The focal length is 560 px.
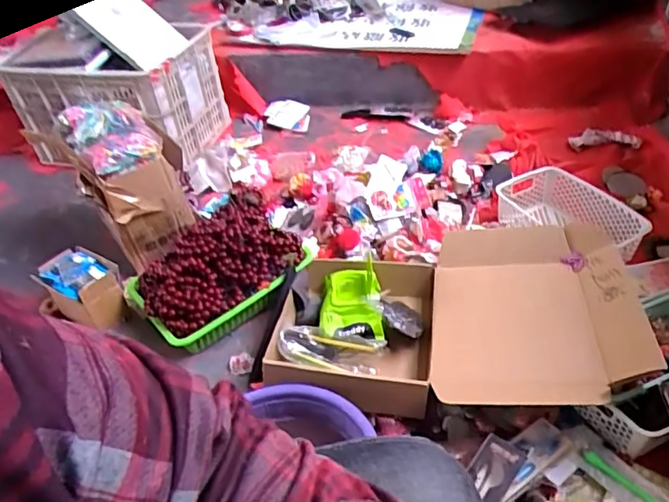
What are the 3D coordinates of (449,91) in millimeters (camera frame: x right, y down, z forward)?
(375, -518, 1800)

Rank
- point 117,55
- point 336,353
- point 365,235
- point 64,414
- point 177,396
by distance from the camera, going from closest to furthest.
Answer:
1. point 64,414
2. point 177,396
3. point 336,353
4. point 365,235
5. point 117,55

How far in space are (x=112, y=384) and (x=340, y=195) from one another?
1.073 m

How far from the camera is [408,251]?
46.75 inches

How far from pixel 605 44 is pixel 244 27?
1.363 meters

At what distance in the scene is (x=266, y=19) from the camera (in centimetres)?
217.7

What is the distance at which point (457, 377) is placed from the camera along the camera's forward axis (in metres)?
0.856

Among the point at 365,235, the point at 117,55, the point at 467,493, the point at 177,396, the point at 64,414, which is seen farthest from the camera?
the point at 117,55

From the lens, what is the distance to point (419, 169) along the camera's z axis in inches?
57.41

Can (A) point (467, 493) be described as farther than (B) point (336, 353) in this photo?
No

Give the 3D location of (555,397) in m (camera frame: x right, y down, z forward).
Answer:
(0.302, 0.201, 0.747)

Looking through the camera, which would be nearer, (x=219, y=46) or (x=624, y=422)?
(x=624, y=422)

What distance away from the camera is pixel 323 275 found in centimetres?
115.9

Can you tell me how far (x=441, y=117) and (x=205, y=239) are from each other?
0.932 meters

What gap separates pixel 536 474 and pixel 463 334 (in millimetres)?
260

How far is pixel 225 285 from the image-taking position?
1.107 m

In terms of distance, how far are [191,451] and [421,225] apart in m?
0.997

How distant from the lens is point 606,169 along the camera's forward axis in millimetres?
1380

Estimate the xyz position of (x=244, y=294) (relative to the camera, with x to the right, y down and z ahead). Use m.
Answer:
(-0.174, 0.085, 1.111)

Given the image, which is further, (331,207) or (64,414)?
(331,207)

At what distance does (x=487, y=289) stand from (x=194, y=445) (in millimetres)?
849

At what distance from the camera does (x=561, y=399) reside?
2.447 ft

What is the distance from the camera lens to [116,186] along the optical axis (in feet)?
3.883
